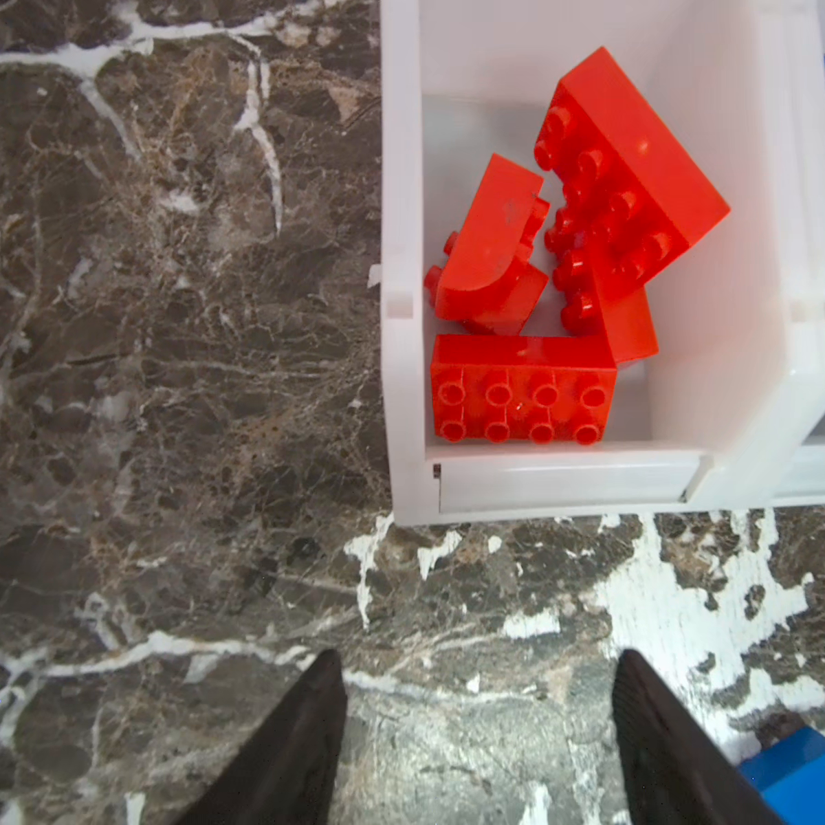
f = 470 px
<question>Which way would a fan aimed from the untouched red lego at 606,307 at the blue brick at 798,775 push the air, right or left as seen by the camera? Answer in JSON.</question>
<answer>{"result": "right"}</answer>
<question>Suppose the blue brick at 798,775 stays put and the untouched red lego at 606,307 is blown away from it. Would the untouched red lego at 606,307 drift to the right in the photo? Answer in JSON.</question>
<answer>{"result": "no"}</answer>
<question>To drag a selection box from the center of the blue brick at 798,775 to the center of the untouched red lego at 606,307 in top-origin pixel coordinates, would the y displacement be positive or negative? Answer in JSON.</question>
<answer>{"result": "negative"}</answer>
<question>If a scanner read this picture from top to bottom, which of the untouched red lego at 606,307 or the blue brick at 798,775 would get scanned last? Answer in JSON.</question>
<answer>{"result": "the blue brick"}</answer>
